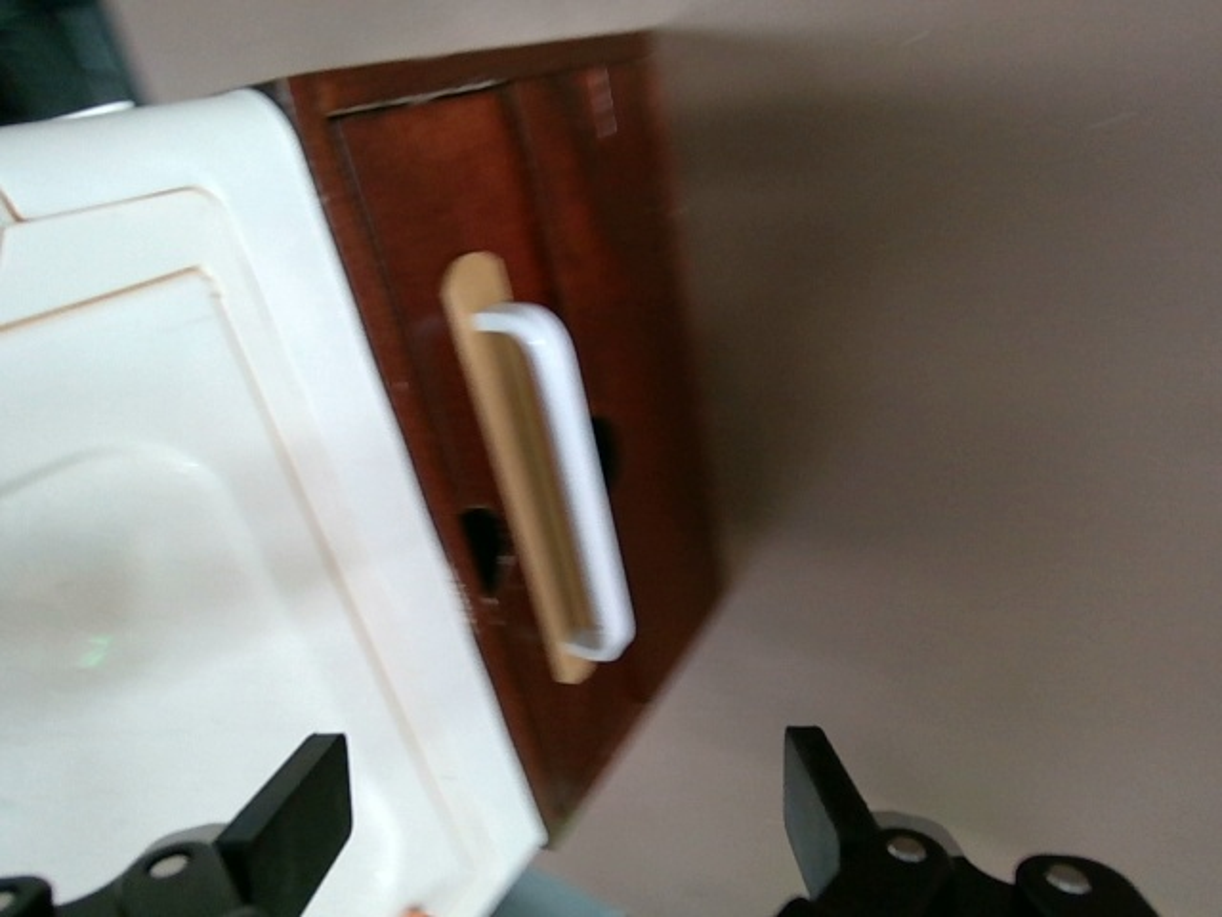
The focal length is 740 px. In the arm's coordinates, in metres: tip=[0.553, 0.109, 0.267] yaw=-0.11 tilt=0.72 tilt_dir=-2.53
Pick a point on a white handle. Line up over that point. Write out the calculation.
White handle: pixel (531, 325)
Where the gripper would land: (899, 299)
Offset right in the picture ≈ -0.091 m
Offset up in the picture ≈ 0.026 m (measured parallel to the ground, though from here the point appears below the landing spot)
Picture right, in the arm's axes = (cos(yaw), sin(yaw)) = (cos(-0.11), sin(-0.11)) = (0.994, -0.110)
Picture up, in the arm's axes = (-sin(yaw), cos(yaw)) = (0.110, 0.994)
Move = offset right × picture right + offset up × picture up = -0.091 × (0.994, -0.110) + 0.026 × (0.110, 0.994) = (-0.088, 0.036) m
New position = tip + move = (0.553, 0.109) + (-0.088, 0.036) = (0.465, 0.145) m
Distance to move = √((-0.088)² + 0.036²) = 0.095 m
Lined up to begin with (within 0.02 m)? 0.095 ≥ 0.02, so no
